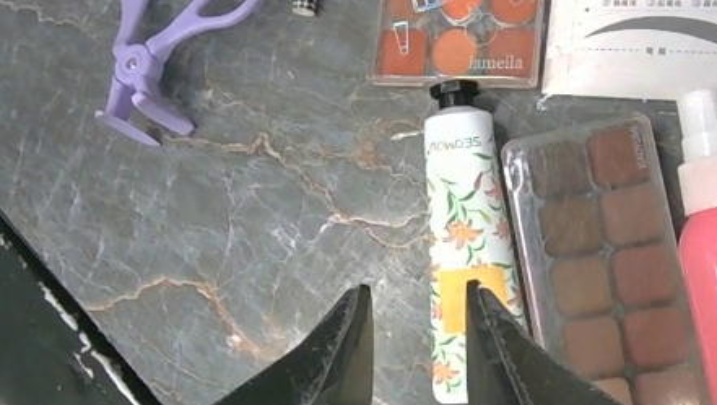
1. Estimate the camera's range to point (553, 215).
The camera is 24.2 centimeters from point (553, 215).
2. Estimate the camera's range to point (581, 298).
The camera is 23.6 centimeters from point (581, 298).
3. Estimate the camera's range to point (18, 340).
The camera is 33.0 centimeters from point (18, 340).
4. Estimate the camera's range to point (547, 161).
The camera is 24.4 centimeters from point (547, 161).
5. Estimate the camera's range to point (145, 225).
The camera is 31.4 centimeters from point (145, 225).
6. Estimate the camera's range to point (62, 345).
The camera is 32.2 centimeters from point (62, 345).
